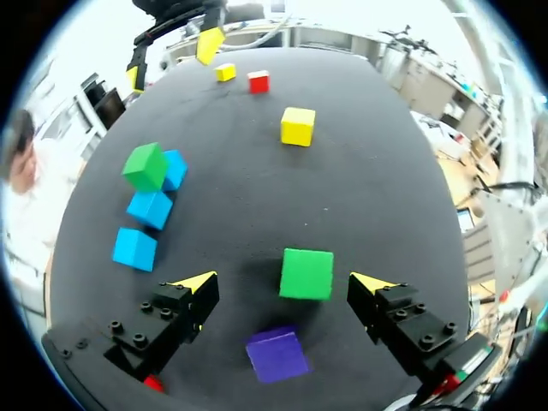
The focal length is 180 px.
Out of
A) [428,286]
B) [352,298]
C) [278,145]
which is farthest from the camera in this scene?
[278,145]

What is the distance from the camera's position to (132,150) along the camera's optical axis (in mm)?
204

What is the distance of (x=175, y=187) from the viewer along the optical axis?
160mm

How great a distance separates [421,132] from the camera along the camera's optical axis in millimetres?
216

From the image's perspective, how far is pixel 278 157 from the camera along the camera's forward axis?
0.181 metres

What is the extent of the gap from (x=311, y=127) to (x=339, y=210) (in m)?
0.085

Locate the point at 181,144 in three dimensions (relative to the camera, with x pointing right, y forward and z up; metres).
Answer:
(-0.132, 0.198, 0.085)

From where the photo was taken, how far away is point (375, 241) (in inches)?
5.48

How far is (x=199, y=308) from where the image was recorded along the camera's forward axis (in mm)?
74

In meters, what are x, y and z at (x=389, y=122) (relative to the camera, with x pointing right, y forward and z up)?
(0.165, 0.220, 0.135)

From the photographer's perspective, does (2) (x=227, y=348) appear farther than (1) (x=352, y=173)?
No

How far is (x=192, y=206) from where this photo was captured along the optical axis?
0.511ft

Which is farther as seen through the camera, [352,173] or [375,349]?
[352,173]

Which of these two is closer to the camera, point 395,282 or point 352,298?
point 352,298

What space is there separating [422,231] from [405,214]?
27mm

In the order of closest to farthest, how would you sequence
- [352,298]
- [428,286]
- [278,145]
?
[352,298] → [428,286] → [278,145]

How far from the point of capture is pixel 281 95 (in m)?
0.244

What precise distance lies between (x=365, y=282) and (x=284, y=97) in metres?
0.268

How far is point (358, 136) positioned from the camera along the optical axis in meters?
0.199

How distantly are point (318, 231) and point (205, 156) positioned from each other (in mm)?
146

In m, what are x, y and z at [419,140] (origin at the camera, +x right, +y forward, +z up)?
(0.211, 0.204, 0.106)

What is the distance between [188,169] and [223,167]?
4.2 centimetres

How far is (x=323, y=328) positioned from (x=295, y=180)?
130 mm
